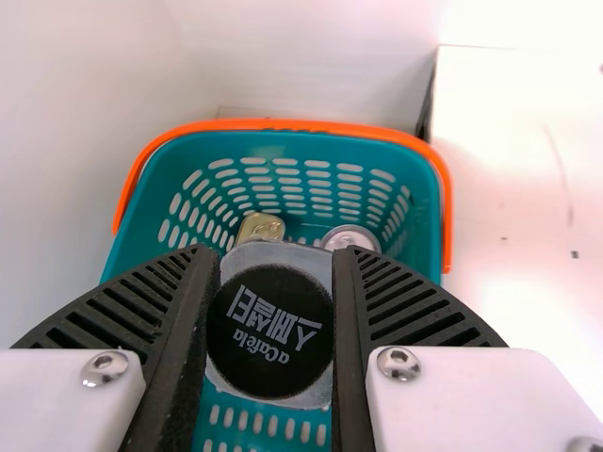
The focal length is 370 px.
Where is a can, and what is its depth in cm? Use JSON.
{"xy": [344, 235], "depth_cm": 33.4}
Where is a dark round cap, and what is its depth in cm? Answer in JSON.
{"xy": [270, 314], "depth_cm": 10.6}
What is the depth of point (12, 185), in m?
0.318
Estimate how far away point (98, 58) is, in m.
0.374
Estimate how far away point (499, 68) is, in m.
0.391
